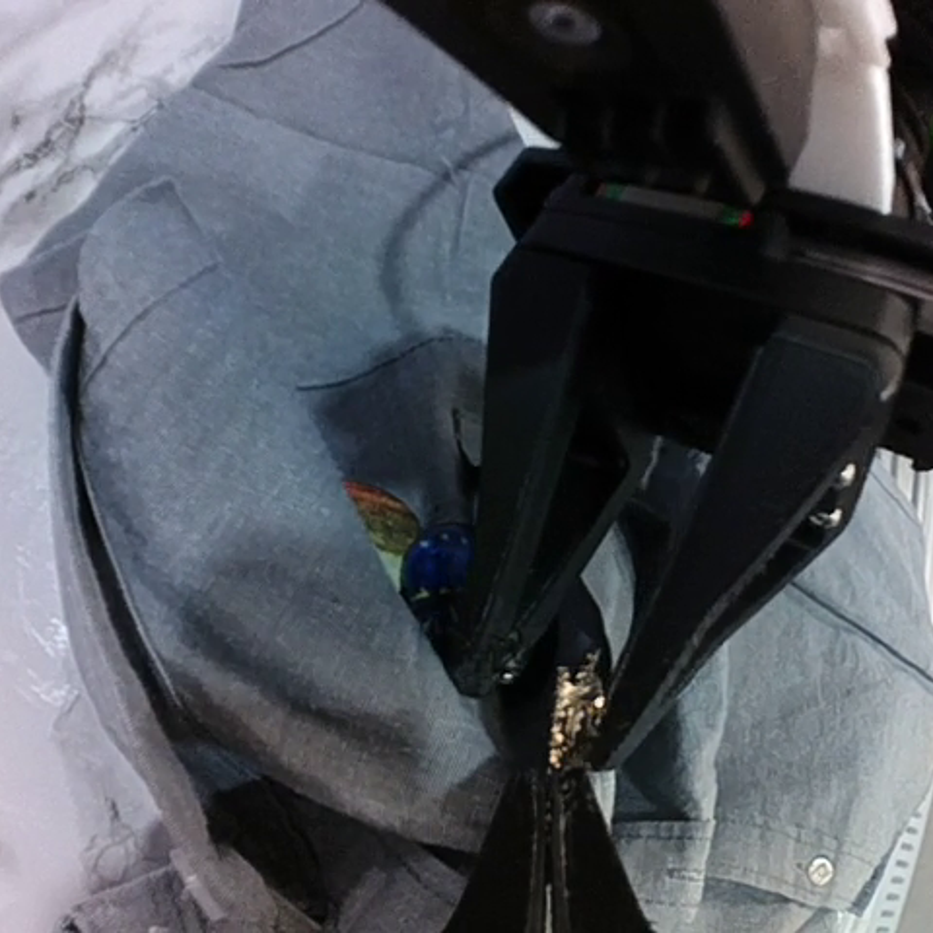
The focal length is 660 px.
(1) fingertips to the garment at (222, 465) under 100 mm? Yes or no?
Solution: yes
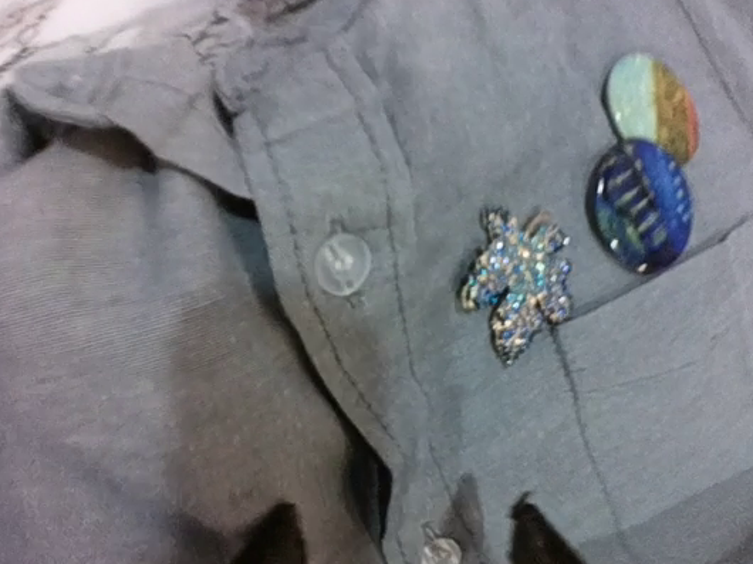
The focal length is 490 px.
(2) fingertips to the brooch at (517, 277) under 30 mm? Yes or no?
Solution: no
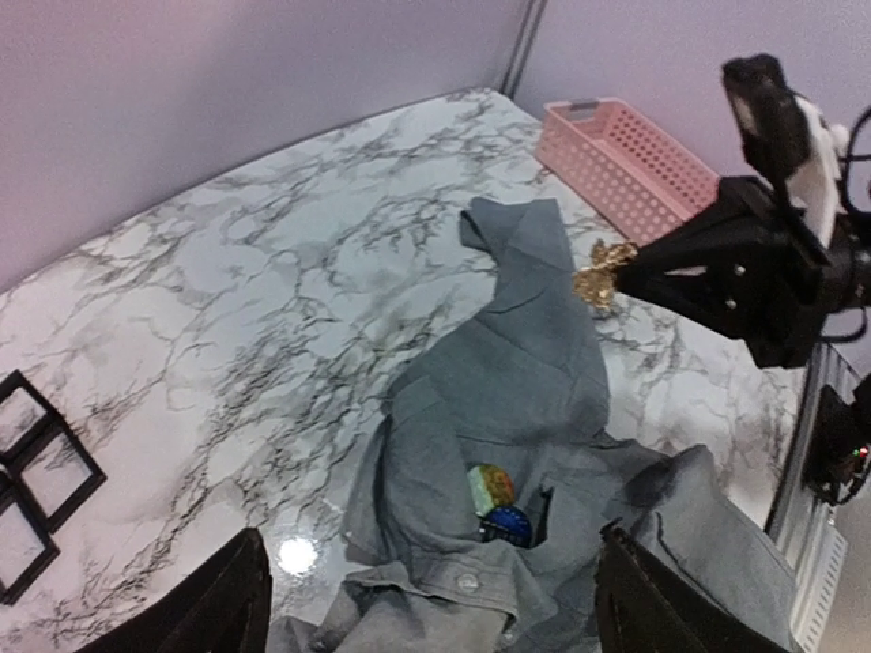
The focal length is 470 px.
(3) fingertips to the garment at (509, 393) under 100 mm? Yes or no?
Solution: no
